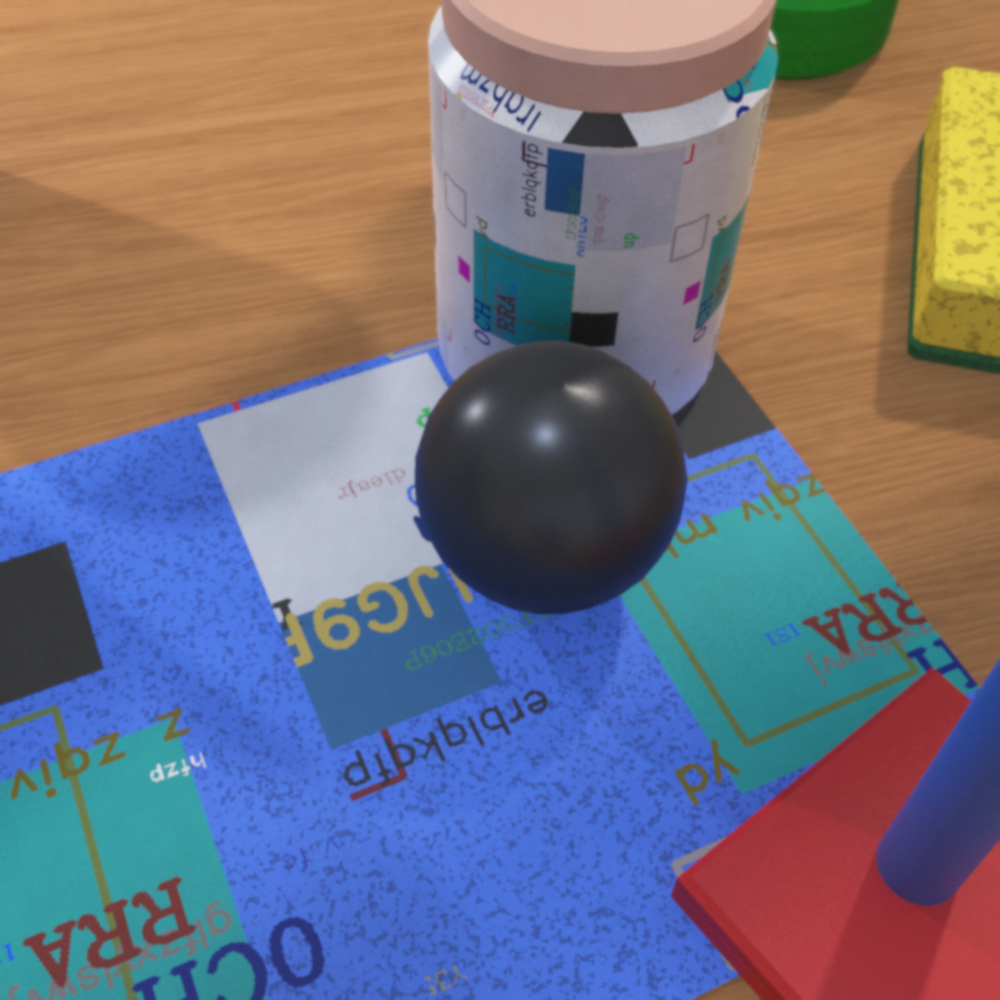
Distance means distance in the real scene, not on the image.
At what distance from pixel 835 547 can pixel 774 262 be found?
11.5 centimetres

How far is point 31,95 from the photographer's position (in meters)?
0.455

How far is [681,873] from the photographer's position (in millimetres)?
278

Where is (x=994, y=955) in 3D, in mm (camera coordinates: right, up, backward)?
(101, -93, -253)

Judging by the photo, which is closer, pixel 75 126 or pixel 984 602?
pixel 984 602

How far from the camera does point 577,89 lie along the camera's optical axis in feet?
0.869

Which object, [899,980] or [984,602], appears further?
[984,602]

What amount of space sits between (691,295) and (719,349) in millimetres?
65

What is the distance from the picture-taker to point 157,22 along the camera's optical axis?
0.486 m

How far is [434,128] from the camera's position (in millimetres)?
305

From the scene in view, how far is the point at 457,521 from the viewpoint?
0.281 metres

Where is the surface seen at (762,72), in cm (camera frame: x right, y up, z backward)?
(6.1, 9.9, -28.6)

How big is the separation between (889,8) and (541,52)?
0.838ft

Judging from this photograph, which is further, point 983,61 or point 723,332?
point 983,61

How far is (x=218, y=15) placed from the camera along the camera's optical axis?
490 millimetres

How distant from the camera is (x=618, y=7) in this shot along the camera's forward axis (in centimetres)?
27.0

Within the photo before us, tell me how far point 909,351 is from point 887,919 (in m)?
0.185
